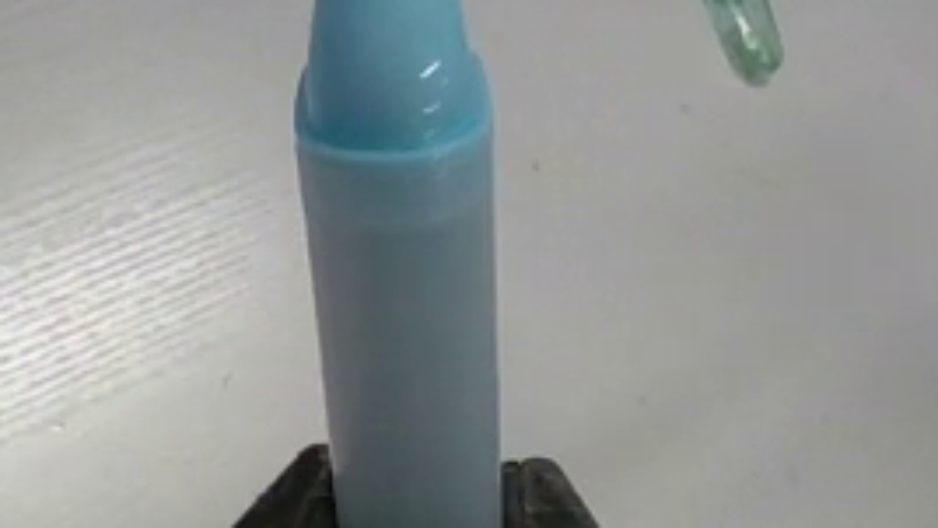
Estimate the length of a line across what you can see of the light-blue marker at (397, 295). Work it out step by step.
Physical size ≈ 1.4 cm
Opposite edges: (316, 298), (495, 293)
Size in the image = √((495 − 316)² + (298 − 293)²) = 179 px
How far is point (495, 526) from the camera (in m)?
0.119
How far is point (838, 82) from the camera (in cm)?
58.8
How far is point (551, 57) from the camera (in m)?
0.513
